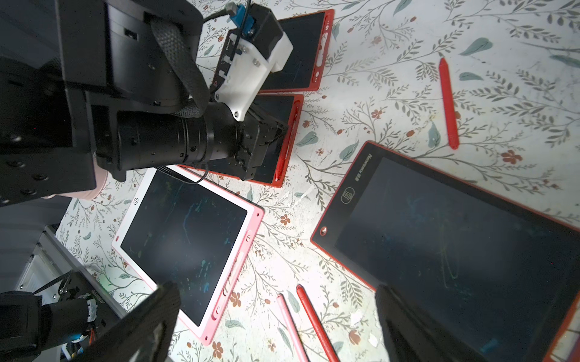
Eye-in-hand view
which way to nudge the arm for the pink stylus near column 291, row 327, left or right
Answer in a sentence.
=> Horizontally, the pink stylus near column 291, row 327 is offset from the gripper to the right.
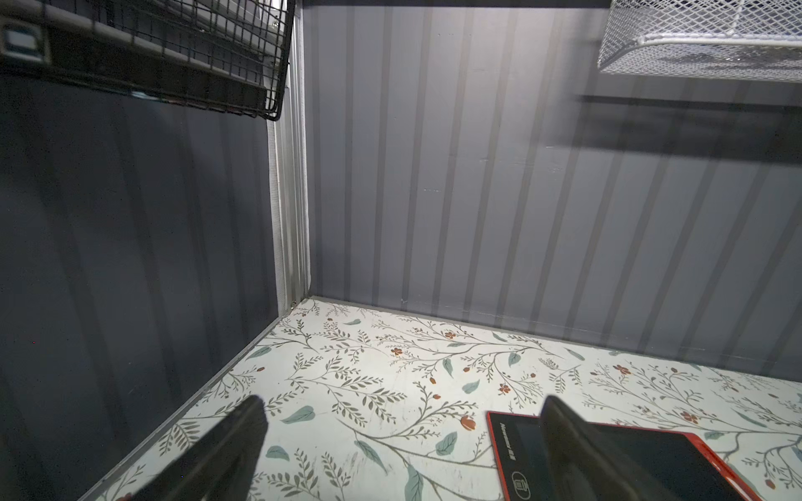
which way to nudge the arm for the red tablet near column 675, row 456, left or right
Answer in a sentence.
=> Horizontally, the red tablet near column 675, row 456 is offset from the gripper to the right.
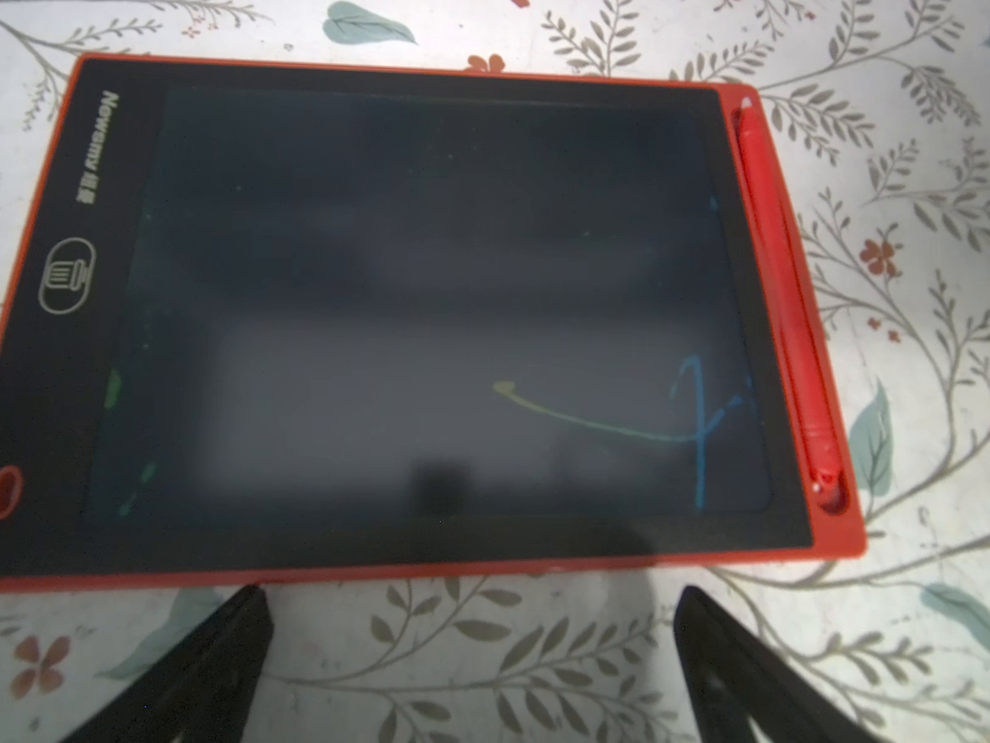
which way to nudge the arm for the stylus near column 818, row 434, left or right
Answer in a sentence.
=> Horizontally, the stylus near column 818, row 434 is offset from the gripper to the right.
